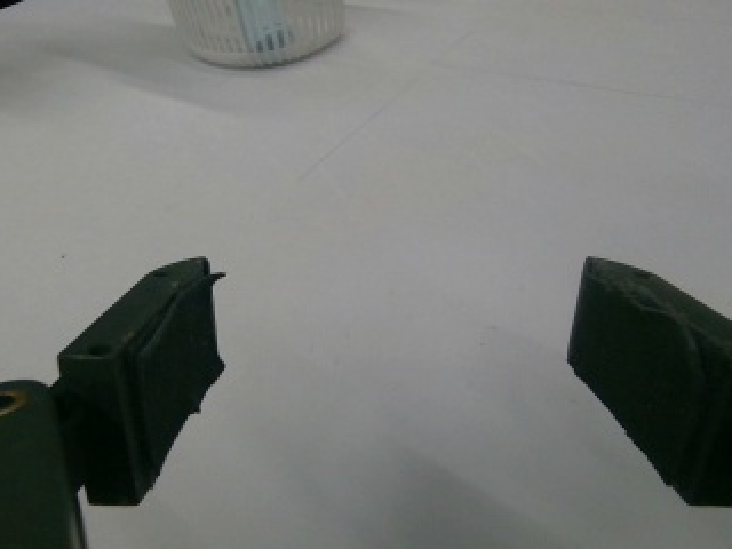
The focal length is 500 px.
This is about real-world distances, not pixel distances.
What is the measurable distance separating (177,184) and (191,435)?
5.50 inches

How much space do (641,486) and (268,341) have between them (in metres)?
0.116

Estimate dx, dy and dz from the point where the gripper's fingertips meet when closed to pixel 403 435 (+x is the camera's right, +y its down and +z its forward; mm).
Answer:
(5, 37, 29)

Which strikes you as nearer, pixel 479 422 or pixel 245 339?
pixel 479 422

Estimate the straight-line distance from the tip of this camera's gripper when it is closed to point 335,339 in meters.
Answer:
0.059

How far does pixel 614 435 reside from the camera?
0.446ft

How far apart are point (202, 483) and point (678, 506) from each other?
0.123m

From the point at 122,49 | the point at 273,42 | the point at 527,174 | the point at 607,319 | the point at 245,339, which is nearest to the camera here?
the point at 607,319

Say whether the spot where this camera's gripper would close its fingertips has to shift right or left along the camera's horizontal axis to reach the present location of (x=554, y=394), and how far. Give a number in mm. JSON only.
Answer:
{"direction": "right", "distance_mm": 49}

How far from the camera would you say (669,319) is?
7.6 centimetres

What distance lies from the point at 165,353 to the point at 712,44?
335 millimetres

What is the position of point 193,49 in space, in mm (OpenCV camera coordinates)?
(-121, -158, 343)

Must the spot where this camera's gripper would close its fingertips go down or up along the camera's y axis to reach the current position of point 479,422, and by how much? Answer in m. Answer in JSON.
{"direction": "down", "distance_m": 0.034}

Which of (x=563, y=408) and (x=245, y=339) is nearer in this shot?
(x=563, y=408)

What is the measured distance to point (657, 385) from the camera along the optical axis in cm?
7.8

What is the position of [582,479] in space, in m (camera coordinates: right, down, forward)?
(0.056, 0.053, 0.129)

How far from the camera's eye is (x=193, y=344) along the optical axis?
0.088m

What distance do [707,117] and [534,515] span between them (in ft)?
0.678

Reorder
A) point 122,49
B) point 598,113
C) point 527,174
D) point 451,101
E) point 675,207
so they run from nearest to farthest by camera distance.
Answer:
1. point 675,207
2. point 527,174
3. point 598,113
4. point 451,101
5. point 122,49

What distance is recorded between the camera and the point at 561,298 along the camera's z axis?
0.170m

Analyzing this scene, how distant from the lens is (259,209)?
0.222 m

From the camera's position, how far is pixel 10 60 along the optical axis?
0.394 metres

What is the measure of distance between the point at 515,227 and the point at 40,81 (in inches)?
14.24

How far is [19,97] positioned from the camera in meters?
0.341

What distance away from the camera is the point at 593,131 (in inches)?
9.30

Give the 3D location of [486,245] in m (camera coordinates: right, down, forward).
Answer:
(0.046, -0.011, 0.191)

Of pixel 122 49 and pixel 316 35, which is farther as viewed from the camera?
pixel 122 49
